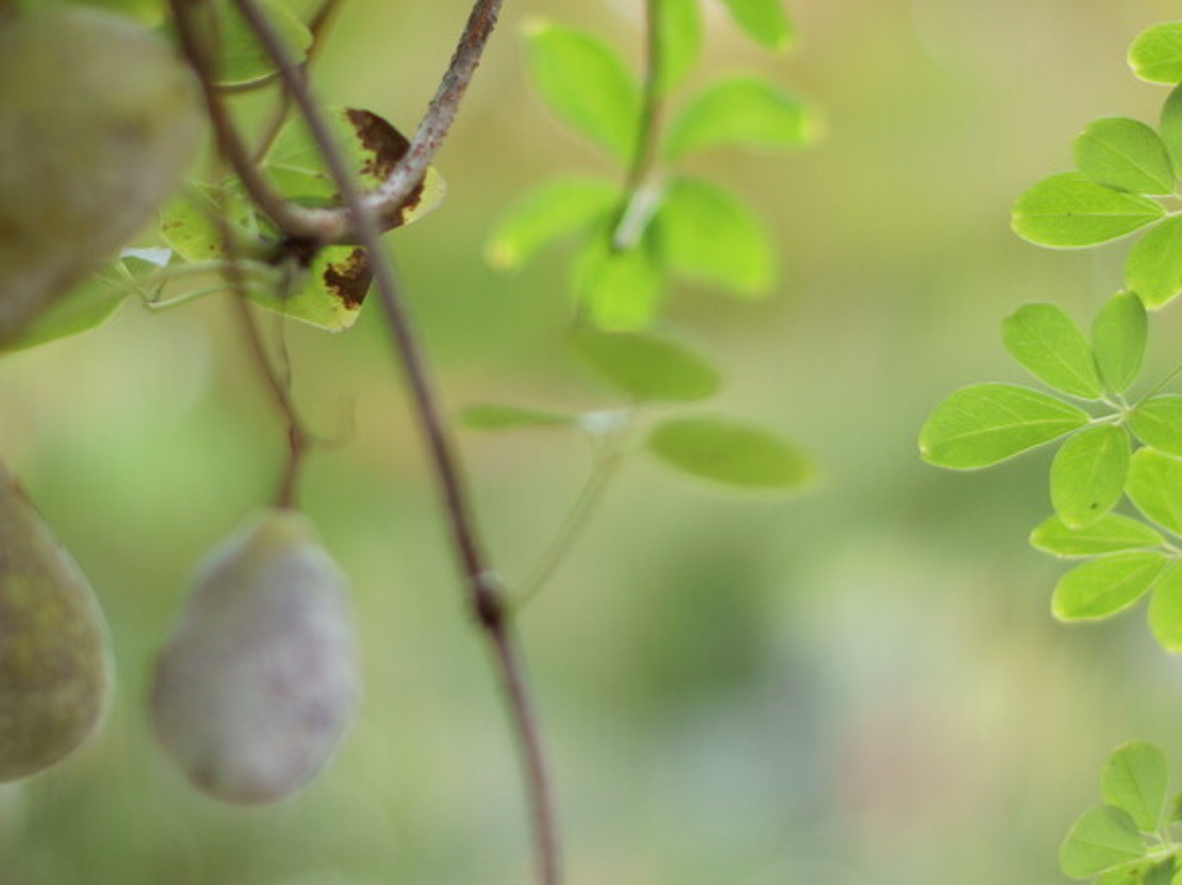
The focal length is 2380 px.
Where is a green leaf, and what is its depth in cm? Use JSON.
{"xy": [996, 425], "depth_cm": 55.9}
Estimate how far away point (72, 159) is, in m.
0.352
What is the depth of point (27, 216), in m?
0.353
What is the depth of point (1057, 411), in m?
0.561
